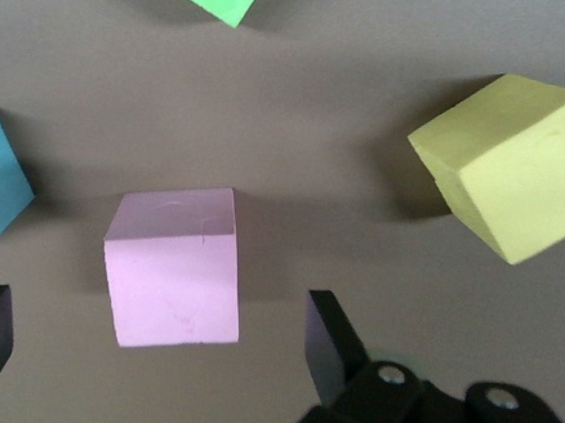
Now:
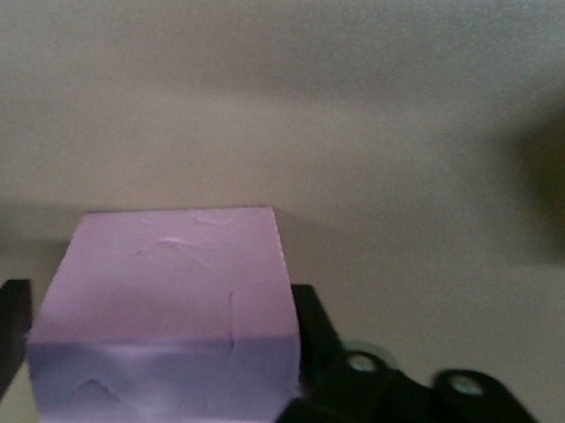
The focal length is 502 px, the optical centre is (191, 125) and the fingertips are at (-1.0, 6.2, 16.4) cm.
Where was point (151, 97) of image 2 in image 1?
[163, 126]
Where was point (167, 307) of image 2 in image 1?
[172, 227]
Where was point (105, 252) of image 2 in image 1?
[138, 208]
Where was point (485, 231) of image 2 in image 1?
[356, 201]
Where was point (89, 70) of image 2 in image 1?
[130, 112]
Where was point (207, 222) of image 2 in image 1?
[194, 195]
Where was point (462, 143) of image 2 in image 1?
[336, 148]
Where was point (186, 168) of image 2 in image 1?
[183, 166]
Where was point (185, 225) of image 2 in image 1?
[182, 196]
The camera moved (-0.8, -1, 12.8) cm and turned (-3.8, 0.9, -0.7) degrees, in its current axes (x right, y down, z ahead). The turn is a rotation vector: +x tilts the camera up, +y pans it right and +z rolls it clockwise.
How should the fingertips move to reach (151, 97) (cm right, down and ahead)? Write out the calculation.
In image 1: (163, 126)
Lens distortion: small
Corrected for the turn = (163, 126) rotated by (3.8, -0.9, 0.7) degrees = (155, 92)
Parallax in y = 92 - 97 = -5 px, too small to triangulate
Estimated depth ~ 15.5 cm
Right of the camera = (x - centre x) * depth / focal length = (151 - 191) * 15.5 / 502 = -1.2 cm
Down from the camera = (y - centre y) * depth / focal length = (97 - 125) * 15.5 / 502 = -0.9 cm
Offset = (right, down, depth) - fingertips = (-1.2, -0.9, 15.5) - (-1.0, 6.2, 16.4) = (-0.2, -7.1, -0.9) cm
Between the fingers? no
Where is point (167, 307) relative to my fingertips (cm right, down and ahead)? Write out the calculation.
In image 1: (172, 227)
Lens distortion: small
Corrected for the turn = (172, 227) rotated by (3.8, -0.9, 0.7) degrees = (163, 193)
Parallax in y = 193 - 307 = -114 px
Pixels from centre = 193 - 125 = 68 px
Depth = (focal length * move down - pixels from centre * move ahead) / parallax = (502 * (-1) - 68 * 12.8) / (-114) = (-502 - 870.4) / (-114) = -1372.4 / (-114) = 12.0 cm
Right of the camera = (x - centre x) * depth / focal length = (167 - 191) * 12.0 / 502 = -0.6 cm
Down from the camera = (y - centre y) * depth / focal length = (307 - 125) * 12.0 / 502 = 4.4 cm
Offset = (right, down, depth) - fingertips = (-0.6, 4.4, 12.0) - (-1.0, 6.2, 16.4) = (0.4, -1.8, -4.4) cm
Between the fingers? no
